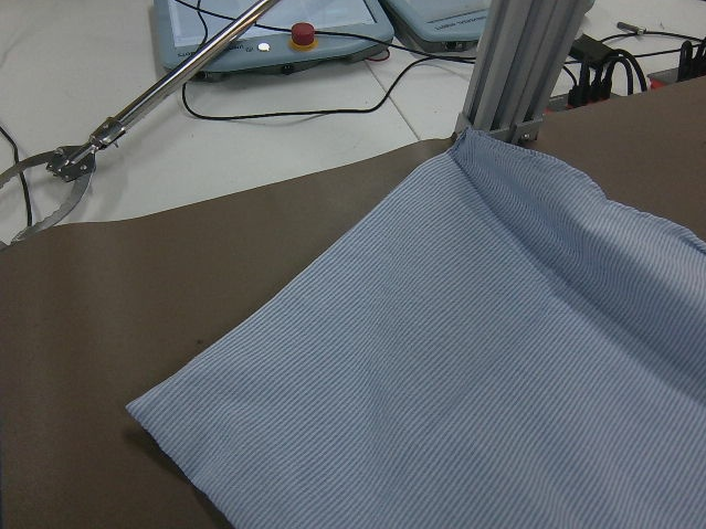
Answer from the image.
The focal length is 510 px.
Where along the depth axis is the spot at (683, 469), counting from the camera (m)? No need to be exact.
0.28
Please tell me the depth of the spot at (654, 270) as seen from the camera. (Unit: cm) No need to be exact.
33
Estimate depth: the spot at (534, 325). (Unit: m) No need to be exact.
0.34
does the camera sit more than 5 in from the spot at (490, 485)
yes
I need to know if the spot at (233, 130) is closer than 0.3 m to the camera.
no
